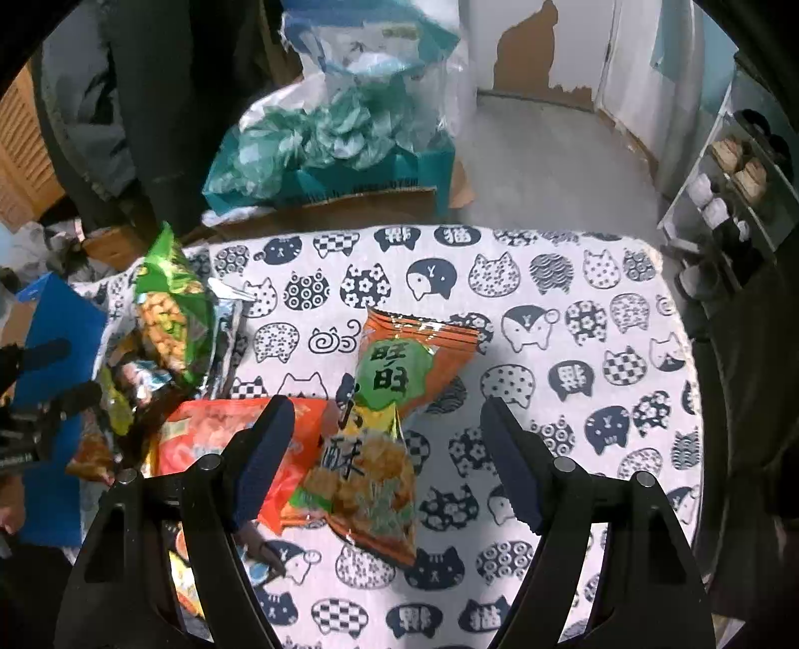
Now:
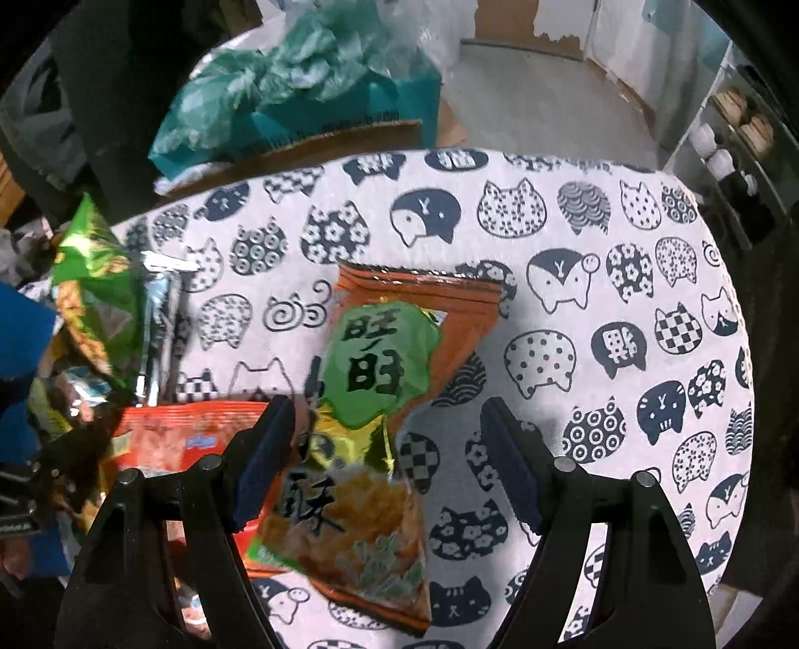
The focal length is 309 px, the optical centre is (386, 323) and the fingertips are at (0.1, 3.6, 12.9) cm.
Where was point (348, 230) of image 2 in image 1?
[375, 285]
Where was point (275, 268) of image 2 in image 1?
[319, 307]
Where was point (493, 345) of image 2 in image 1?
[472, 373]
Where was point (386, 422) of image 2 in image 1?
[396, 408]
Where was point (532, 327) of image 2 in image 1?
[502, 362]
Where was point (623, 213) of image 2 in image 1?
[584, 277]
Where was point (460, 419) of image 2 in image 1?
[446, 423]
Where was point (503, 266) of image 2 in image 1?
[484, 317]
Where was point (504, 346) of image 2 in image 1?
[480, 374]
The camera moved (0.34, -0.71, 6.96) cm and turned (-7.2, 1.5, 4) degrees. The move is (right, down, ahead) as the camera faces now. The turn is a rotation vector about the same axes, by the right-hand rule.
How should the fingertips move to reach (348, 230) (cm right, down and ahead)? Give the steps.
Match in image 1: (375, 285)
Lens distortion: too large to triangulate
Depth ≈ 17.1 cm
Right of the camera ≈ -2.2 cm
Down from the camera ≈ -5.3 cm
From the fingertips = (right, down, depth) − fingertips = (-2.2, -5.3, 17.1) − (0.1, 3.6, 12.9) = (-2.3, -8.9, 4.2) cm
Between the fingers? no
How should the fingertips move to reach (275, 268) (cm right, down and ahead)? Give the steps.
Match in image 1: (319, 307)
Lens distortion: too large to triangulate
Depth ≈ 17.6 cm
Right of the camera ≈ -6.7 cm
Down from the camera ≈ -3.3 cm
From the fingertips = (right, down, depth) − fingertips = (-6.7, -3.3, 17.6) − (0.1, 3.6, 12.9) = (-6.8, -6.9, 4.7) cm
Between the fingers? no
